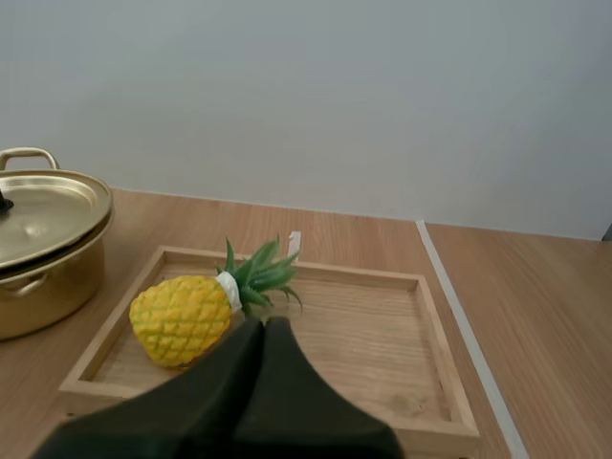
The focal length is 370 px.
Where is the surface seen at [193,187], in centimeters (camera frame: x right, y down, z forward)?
(-15.6, -6.0, 49.4)

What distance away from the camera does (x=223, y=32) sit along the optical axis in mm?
392

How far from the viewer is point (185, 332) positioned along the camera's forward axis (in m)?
0.24

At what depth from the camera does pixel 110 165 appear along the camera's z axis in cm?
48.2

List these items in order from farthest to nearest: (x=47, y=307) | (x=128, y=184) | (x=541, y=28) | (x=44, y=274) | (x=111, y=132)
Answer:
(x=128, y=184) > (x=111, y=132) > (x=541, y=28) > (x=47, y=307) > (x=44, y=274)

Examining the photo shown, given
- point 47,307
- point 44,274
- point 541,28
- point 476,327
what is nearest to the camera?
point 44,274

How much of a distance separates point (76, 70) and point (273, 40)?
0.754ft

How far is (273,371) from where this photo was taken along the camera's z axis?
0.261ft

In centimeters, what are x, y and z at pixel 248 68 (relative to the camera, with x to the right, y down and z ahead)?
(-6.9, -18.4, 41.1)

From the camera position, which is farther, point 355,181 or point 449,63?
point 355,181

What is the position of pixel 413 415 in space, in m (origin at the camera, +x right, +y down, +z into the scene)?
(0.071, 0.125, 0.253)

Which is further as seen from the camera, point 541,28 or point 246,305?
point 541,28

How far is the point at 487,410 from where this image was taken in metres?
0.27

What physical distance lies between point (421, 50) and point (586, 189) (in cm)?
28.8

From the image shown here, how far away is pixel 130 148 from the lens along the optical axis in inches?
18.46

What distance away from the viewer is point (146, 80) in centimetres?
42.3

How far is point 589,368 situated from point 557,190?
0.25m

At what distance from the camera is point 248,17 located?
0.38 metres

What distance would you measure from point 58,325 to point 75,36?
1.022 feet

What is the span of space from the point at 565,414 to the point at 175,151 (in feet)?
1.56

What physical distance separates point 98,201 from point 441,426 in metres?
0.32

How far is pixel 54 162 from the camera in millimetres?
371

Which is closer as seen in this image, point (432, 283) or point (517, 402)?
point (517, 402)
